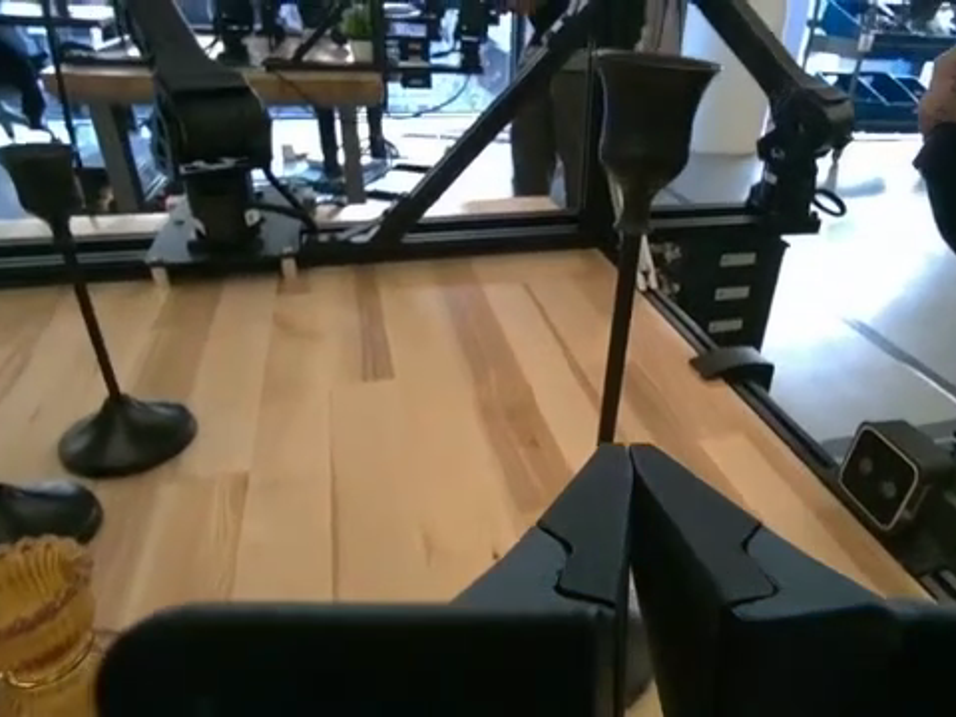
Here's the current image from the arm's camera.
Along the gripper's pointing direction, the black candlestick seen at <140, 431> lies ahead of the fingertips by 24.9 centimetres.
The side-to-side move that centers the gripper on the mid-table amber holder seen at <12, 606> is 18.0 centimetres to the left.
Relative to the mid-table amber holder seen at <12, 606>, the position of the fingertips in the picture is higher.
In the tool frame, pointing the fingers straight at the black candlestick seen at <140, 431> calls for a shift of 27.0 centimetres to the left and 11.2 centimetres down.
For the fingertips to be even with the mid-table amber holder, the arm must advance 6.0 centimetres.
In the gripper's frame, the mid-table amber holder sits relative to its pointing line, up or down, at 8.0 centimetres down.
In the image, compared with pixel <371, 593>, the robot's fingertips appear higher.
